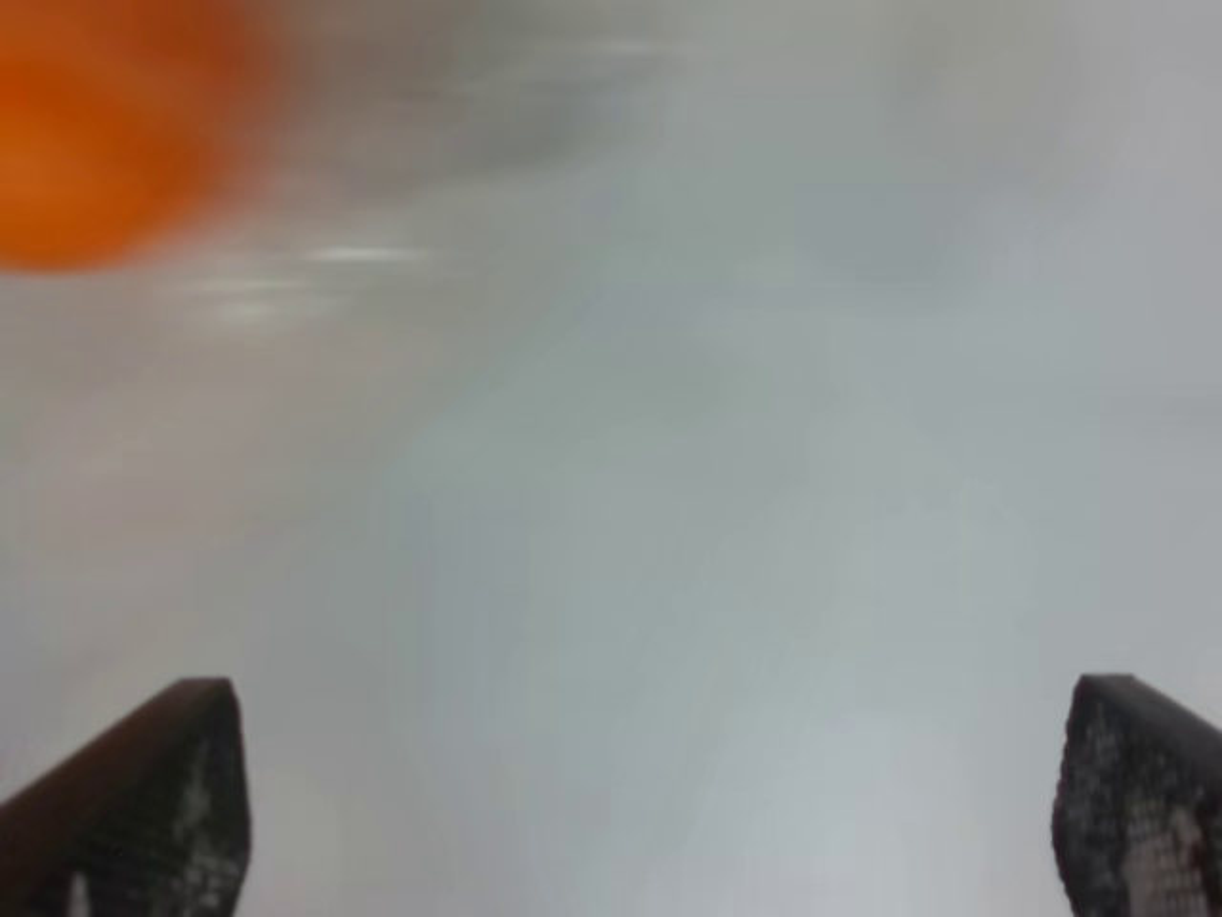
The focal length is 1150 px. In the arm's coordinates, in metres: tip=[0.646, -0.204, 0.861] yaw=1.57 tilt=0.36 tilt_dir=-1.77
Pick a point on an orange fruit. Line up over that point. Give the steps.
Orange fruit: pixel (105, 127)
Where the gripper would land: (821, 465)
Gap right in the picture ~ -0.116 m
Gap up in the picture ~ 0.060 m
Picture right, in the arm's axes = (cos(yaw), sin(yaw)) = (cos(1.57), sin(1.57)) = (0.001, 1.000)
Picture up, in the arm's axes = (-sin(yaw), cos(yaw)) = (-1.000, 0.001)
Move = gap right * picture right + gap up * picture up = -0.116 * (0.001, 1.000) + 0.060 * (-1.000, 0.001) = (-0.060, -0.116) m
New position = tip + move = (0.646, -0.204) + (-0.060, -0.116) = (0.586, -0.320) m
Distance to move = sqrt((-0.060)**2 + (-0.116)**2) = 0.131 m
Lined up already (within 0.02 m)? 0.131 >= 0.02, so no
